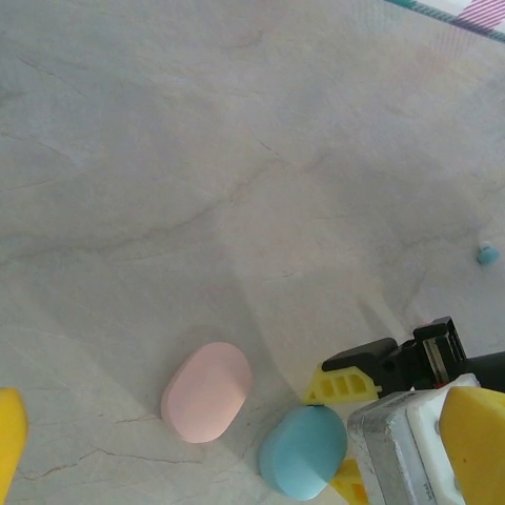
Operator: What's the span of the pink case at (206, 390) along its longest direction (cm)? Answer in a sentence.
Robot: Measured end to end, the pink case at (206, 390) is approximately 5.9 cm.
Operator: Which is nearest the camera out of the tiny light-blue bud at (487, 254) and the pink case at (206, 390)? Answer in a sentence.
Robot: In this photo, of the tiny light-blue bud at (487, 254) and the pink case at (206, 390), the one closer to the camera is the pink case.
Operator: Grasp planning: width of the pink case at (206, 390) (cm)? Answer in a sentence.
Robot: The physical width of the pink case at (206, 390) comes out to 4.2 cm.
